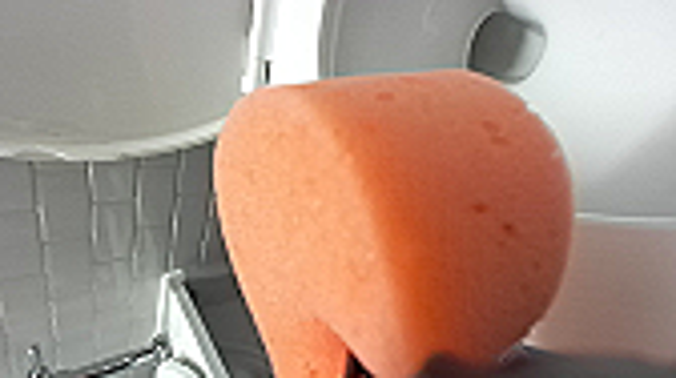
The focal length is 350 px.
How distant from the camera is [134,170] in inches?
27.27

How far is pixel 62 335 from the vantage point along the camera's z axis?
78.5 cm

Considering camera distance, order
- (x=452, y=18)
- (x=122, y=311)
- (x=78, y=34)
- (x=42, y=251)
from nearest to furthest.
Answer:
(x=78, y=34)
(x=452, y=18)
(x=42, y=251)
(x=122, y=311)

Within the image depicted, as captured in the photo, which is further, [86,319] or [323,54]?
[86,319]

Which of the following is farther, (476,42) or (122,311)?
(122,311)

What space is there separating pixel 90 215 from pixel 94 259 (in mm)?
115

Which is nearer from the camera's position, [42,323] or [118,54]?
[118,54]

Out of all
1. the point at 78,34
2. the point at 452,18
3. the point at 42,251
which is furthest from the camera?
the point at 42,251

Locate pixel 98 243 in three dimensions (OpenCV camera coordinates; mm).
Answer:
(-476, 106, 724)

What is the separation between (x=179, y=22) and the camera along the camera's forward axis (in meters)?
0.352

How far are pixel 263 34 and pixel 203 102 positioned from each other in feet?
0.320

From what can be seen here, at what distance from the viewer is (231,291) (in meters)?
1.017

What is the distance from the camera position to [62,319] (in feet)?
2.505

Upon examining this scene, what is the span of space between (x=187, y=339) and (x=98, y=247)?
280mm

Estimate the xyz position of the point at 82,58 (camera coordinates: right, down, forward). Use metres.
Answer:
(-0.230, -0.126, 0.327)

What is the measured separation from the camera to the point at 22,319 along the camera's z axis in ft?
2.321

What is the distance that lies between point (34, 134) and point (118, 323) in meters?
0.710

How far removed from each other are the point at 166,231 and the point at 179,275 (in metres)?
0.141

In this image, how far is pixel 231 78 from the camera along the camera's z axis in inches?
15.16

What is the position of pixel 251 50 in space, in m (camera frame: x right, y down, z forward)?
(-0.081, -0.150, 0.370)

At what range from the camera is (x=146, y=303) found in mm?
887

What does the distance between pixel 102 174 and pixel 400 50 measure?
0.581 meters

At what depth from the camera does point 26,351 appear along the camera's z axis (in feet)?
2.466
